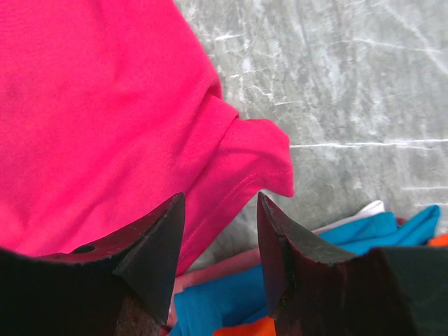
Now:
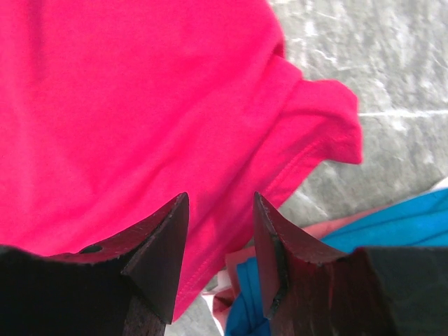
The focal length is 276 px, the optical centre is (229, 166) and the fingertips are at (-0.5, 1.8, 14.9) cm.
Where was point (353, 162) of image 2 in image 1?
[285, 195]
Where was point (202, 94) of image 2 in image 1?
[138, 130]
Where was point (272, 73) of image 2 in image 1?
[207, 112]
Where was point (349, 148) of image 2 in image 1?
[281, 182]
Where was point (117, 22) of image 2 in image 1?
[43, 55]
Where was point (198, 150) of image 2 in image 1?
[134, 187]
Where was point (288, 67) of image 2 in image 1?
[223, 107]
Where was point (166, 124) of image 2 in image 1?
[102, 159]
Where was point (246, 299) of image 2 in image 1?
[182, 329]
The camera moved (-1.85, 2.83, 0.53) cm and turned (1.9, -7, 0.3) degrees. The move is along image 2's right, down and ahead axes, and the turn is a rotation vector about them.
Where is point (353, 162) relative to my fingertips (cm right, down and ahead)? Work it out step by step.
In image 1: (285, 195)
Lens distortion: small
Corrected for the turn = (285, 195) rotated by (-1.9, 7, -0.3) degrees = (322, 205)
Disparity in y = 205 - 162 = 43 px
Pixels from centre = 205 - 166 = 39 px
Depth = (focal length · move down - pixels from centre · move ahead) / disparity = (276 · 2.83 - 39 · 0.53) / 43 = (781.08 - 20.67) / 43 = 760.41 / 43 = 17.7 cm
Right of the camera = (x - centre x) · depth / focal length = (353 - 229) · 17.7 / 276 = 8.0 cm
Down from the camera = (y - centre y) · depth / focal length = (162 - 166) · 17.7 / 276 = -0.3 cm
Offset = (right, down, depth) - fingertips = (8.0, -0.3, 17.7) - (-0.5, 1.8, 14.9) = (8.5, -2.1, 2.8) cm
Would the fingertips close on that exact spot? no
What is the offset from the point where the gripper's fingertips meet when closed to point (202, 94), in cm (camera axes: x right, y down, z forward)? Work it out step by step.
In image 1: (138, 130)
Lens distortion: small
Corrected for the turn = (138, 130) rotated by (-1.9, 7, -0.3) degrees = (174, 141)
Disparity in y = 141 - 94 = 47 px
Pixels from centre = 141 - 166 = -25 px
Depth = (focal length · move down - pixels from centre · move ahead) / disparity = (276 · 2.83 - (-25) · 0.53) / 47 = (781.08 - (-13.25)) / 47 = 794.33 / 47 = 16.9 cm
Right of the camera = (x - centre x) · depth / focal length = (202 - 229) · 16.9 / 276 = -1.7 cm
Down from the camera = (y - centre y) · depth / focal length = (94 - 166) · 16.9 / 276 = -4.4 cm
Offset = (right, down, depth) - fingertips = (-1.7, -4.4, 16.9) - (-0.5, 1.8, 14.9) = (-1.2, -6.2, 2.0) cm
Would the fingertips close on that exact spot? no
